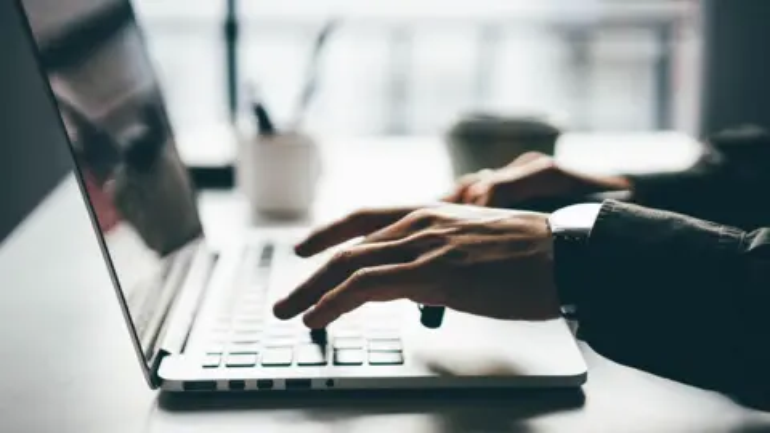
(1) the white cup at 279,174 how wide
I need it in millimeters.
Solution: 92 millimeters
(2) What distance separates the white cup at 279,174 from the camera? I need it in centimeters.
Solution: 167.4 centimeters
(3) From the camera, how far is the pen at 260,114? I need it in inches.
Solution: 65.6 inches
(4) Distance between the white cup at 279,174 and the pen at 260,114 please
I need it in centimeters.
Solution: 6.9 centimeters
